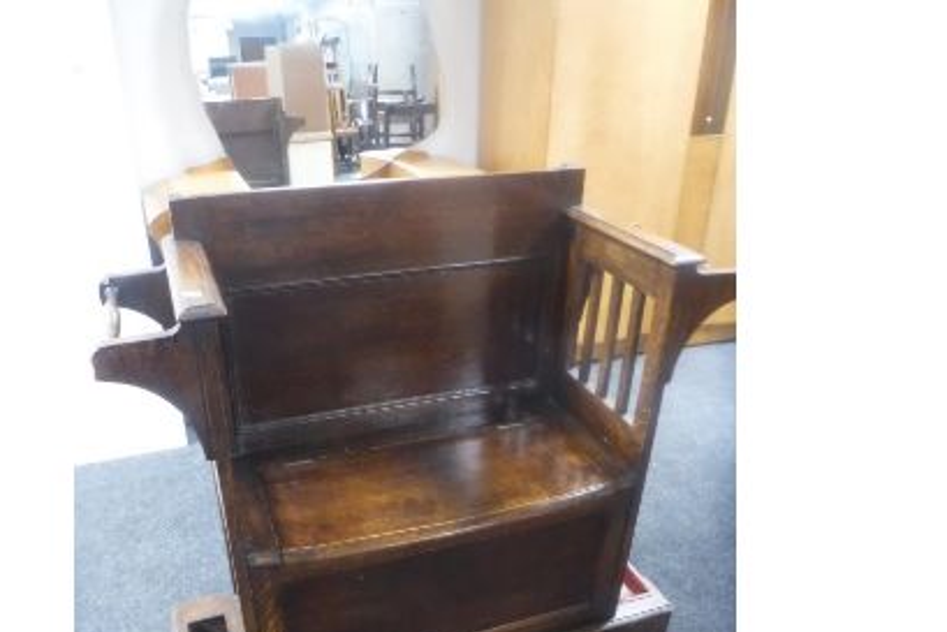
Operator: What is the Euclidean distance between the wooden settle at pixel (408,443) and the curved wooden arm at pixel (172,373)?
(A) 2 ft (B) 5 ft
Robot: (A)
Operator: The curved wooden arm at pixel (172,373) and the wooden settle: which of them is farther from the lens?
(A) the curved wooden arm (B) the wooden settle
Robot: (B)
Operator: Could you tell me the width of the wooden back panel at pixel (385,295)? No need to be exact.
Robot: 2 ft.
